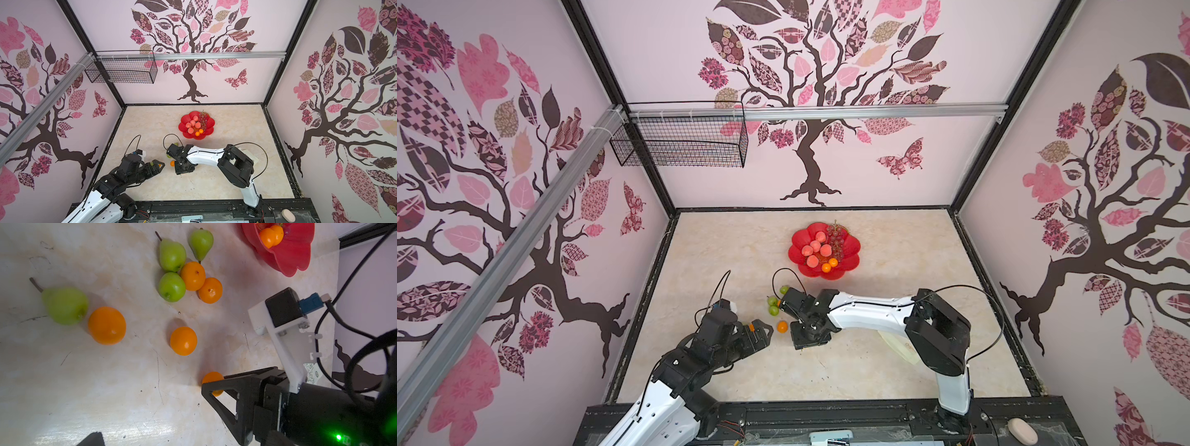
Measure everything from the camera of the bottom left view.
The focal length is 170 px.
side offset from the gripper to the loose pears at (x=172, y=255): 0.9cm to the left
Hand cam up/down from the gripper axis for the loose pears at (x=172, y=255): up
